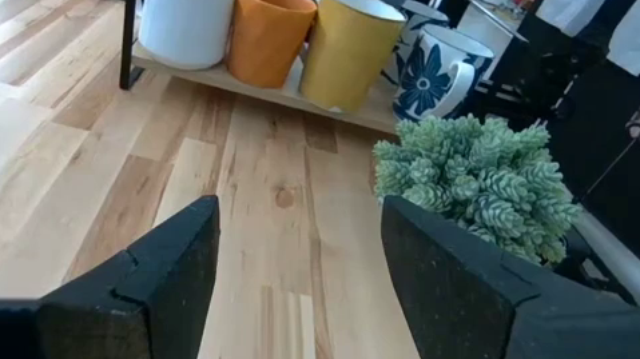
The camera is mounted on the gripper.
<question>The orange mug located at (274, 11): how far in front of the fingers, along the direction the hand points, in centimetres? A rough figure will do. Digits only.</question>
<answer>36</answer>
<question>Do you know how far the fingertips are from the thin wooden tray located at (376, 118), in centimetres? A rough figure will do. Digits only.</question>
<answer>43</answer>
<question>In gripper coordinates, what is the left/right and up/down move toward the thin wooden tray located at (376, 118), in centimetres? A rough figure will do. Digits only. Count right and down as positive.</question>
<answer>12, 10</answer>
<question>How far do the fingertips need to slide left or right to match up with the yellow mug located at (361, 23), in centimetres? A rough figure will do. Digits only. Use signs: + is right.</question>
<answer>9</answer>
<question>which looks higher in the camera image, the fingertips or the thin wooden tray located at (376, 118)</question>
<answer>the thin wooden tray located at (376, 118)</answer>
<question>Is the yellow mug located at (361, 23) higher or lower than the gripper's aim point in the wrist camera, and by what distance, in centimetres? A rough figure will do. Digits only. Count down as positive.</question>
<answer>-2</answer>
